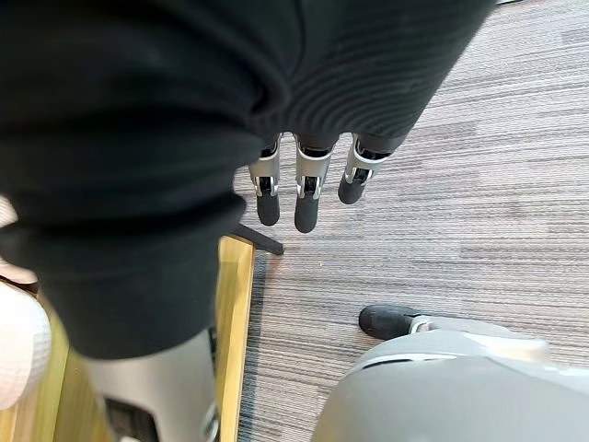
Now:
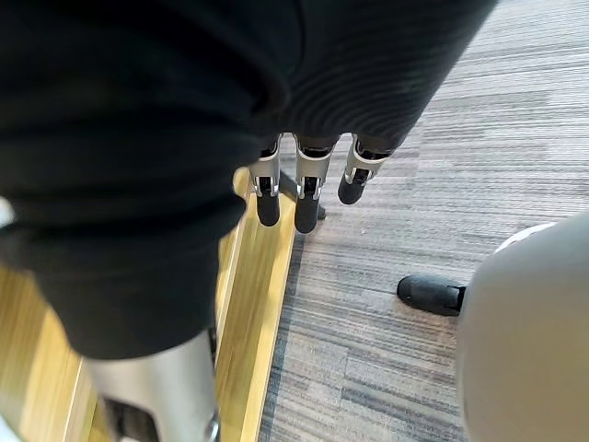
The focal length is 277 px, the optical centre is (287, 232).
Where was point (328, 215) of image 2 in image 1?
[286, 249]
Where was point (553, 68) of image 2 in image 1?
[477, 100]
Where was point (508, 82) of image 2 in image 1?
[438, 115]
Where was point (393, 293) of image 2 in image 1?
[355, 324]
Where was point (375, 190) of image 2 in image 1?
[328, 222]
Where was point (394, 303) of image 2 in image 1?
[357, 335]
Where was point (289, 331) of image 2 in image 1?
[257, 374]
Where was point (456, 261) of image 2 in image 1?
[409, 287]
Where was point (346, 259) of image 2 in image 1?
[307, 293]
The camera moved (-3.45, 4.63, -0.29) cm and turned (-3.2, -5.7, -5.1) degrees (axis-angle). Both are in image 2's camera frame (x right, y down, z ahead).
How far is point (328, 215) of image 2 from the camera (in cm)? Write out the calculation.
Match in image 1: (286, 249)
Lens distortion: small
Without the rotation = (286, 249) rotated by (3.2, 5.7, 5.1) degrees = (313, 235)
Shift in y = 235 − 215 = 20 px
Pixels from centre = 235 − 232 = 3 px
Depth = (focal length × move down − pixels from centre × move ahead) / shift = (277 × 4.63 − 3 × (-0.29)) / 20 = (1282.51 − (-0.87)) / 20 = 1283.38 / 20 = 64.2 cm
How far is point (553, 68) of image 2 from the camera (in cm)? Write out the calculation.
Match in image 1: (477, 100)
Lens distortion: too large to triangulate
Estimated depth ≈ 49.2 cm
